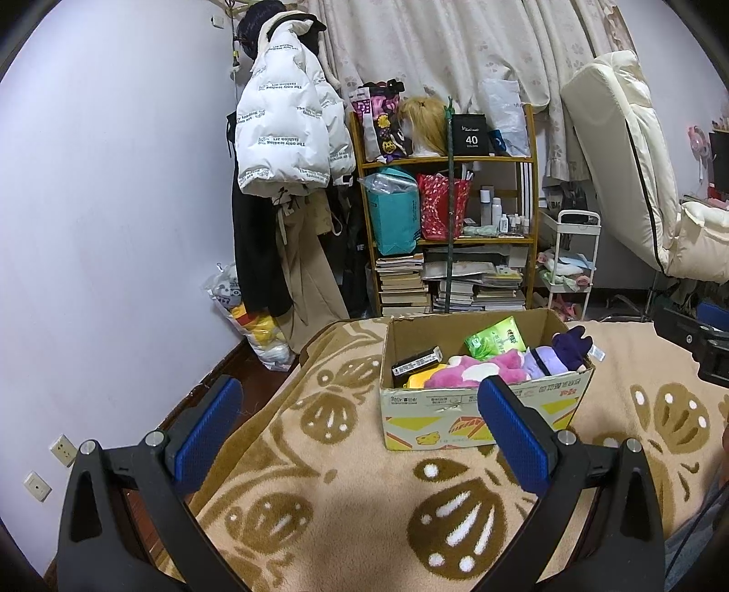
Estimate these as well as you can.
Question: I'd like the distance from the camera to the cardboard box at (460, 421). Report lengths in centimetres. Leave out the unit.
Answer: 26.7

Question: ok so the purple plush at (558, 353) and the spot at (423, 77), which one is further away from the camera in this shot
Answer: spot at (423, 77)

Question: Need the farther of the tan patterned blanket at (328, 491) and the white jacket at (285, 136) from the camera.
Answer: white jacket

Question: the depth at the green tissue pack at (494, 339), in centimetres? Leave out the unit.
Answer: 34.2

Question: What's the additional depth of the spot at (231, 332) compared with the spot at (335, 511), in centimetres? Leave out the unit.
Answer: 93.1

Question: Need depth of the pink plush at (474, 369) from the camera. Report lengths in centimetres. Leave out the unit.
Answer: 28.8

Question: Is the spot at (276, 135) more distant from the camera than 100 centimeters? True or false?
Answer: false

